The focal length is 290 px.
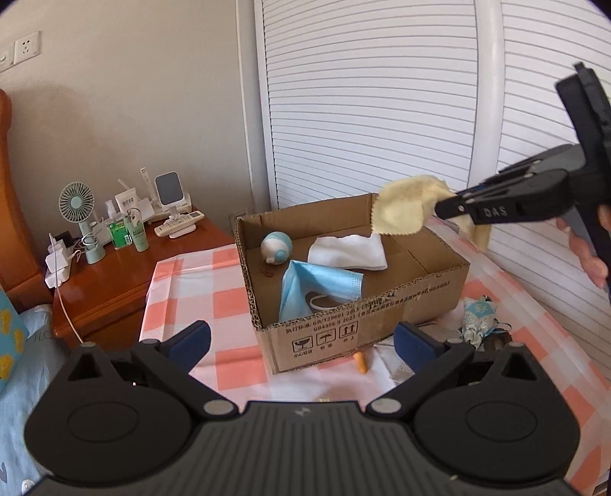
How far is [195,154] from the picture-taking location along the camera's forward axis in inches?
33.82

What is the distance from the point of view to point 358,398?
0.250 m

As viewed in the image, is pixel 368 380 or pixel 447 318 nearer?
pixel 368 380

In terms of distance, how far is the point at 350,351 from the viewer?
0.293 meters

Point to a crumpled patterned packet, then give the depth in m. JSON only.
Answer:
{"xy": [478, 316], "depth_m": 0.286}

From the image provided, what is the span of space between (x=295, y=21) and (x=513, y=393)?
89.9cm

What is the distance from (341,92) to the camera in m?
0.627

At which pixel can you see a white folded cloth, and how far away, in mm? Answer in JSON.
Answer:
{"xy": [348, 252], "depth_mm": 410}

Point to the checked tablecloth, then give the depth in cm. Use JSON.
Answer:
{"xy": [183, 306], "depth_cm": 37.2}

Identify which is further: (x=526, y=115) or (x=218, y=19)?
(x=218, y=19)

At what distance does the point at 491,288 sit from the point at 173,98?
3.081ft

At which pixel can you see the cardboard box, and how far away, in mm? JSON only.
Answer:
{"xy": [367, 325], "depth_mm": 277}

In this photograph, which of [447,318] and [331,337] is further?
[447,318]

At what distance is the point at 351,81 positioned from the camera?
23.19 inches

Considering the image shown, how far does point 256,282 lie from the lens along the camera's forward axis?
15.20 inches

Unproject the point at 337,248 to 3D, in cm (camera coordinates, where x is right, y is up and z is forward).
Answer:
(5.1, 1.0, 42.2)

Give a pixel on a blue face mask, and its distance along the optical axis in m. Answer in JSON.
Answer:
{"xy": [316, 287], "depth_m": 0.337}

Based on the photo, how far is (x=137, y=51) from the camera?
1.873 feet

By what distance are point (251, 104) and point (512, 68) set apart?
81.9cm

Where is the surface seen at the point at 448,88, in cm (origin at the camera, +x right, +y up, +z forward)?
(27.6, 31.5, 42.1)

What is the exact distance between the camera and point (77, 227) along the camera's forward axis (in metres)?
0.632

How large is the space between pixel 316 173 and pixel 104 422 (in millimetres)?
846

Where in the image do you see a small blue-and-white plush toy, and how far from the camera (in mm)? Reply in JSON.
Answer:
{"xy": [277, 247], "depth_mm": 393}
